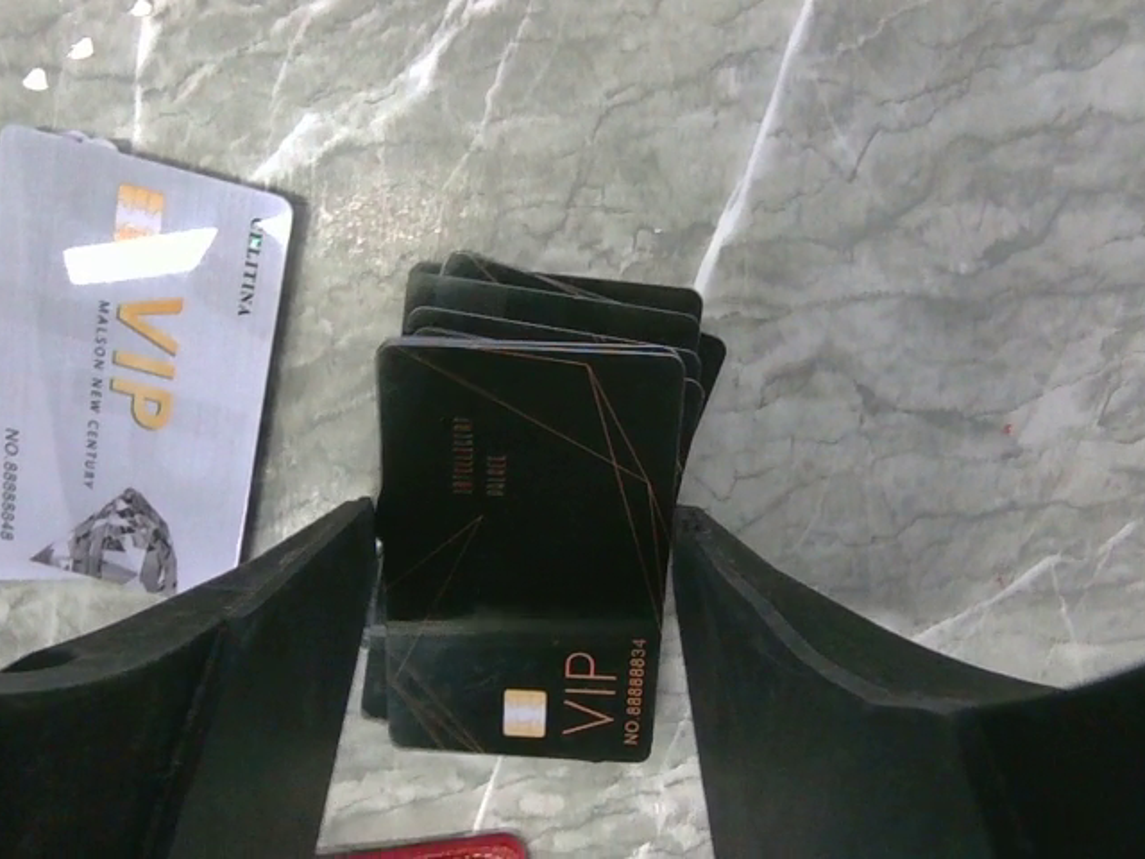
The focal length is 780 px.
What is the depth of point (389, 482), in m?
0.141
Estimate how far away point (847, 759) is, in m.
0.063
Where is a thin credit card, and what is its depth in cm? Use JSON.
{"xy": [142, 246], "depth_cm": 14.0}
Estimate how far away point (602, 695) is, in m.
0.155
